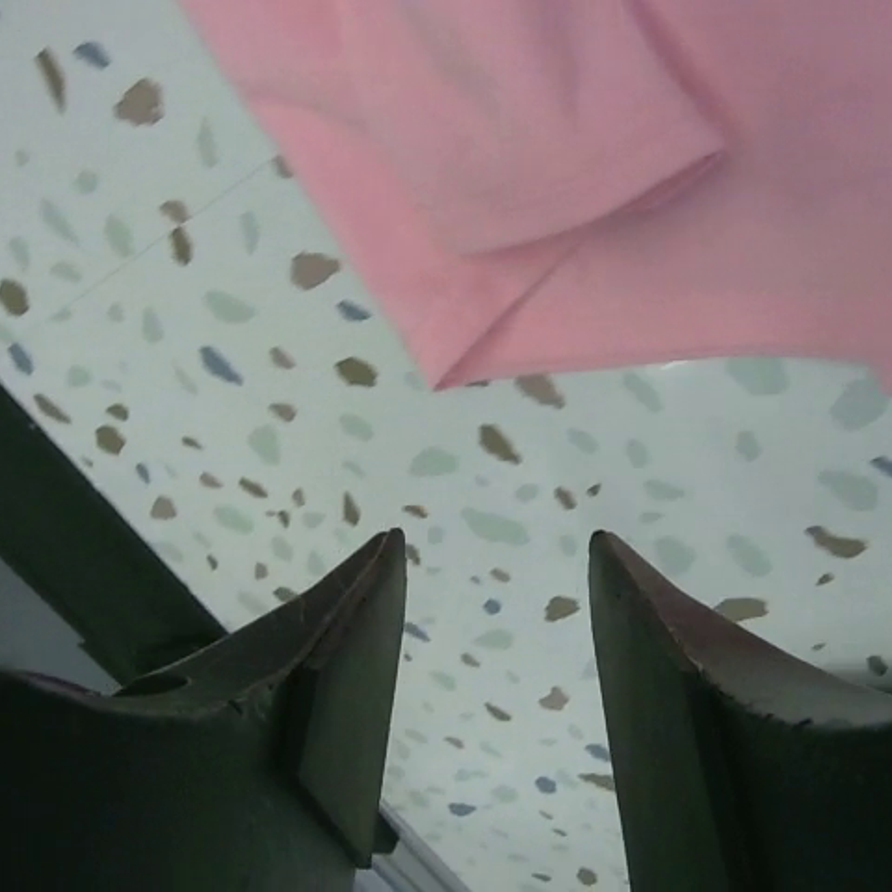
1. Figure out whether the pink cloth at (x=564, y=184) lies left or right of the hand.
right
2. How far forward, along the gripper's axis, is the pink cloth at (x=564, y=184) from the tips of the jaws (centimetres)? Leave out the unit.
9
